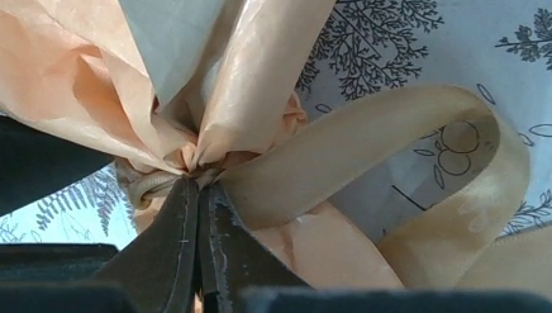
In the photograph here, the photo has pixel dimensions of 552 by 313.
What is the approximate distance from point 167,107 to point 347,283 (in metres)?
0.073

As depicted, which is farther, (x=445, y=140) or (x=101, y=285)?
(x=445, y=140)

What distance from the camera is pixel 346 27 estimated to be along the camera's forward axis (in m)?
0.168

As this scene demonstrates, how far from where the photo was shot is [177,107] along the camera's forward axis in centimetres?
13.4

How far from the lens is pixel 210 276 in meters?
0.082

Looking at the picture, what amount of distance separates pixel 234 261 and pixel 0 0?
4.19 inches

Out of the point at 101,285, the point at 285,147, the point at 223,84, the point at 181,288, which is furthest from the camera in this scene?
the point at 285,147

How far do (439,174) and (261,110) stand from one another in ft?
0.213

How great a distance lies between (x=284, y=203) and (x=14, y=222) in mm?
181

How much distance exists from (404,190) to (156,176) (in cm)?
7.6

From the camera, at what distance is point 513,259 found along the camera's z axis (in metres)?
0.165

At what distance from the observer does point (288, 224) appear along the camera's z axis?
6.27 inches

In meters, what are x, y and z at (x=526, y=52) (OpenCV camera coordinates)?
(0.064, -0.027, 0.150)

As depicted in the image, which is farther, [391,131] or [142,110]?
[391,131]

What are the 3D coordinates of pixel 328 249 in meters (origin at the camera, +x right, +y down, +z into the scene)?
(0.014, 0.026, 0.163)

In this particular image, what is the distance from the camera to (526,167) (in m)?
0.154

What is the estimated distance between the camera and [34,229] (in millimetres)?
263

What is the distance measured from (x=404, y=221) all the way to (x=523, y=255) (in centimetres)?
3.3

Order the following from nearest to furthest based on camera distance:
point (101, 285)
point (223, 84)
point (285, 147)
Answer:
1. point (101, 285)
2. point (223, 84)
3. point (285, 147)

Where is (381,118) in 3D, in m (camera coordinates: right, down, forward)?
(0.028, -0.010, 0.152)

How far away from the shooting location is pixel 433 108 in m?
0.151

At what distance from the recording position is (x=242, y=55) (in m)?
0.119

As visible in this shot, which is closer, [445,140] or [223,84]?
[223,84]
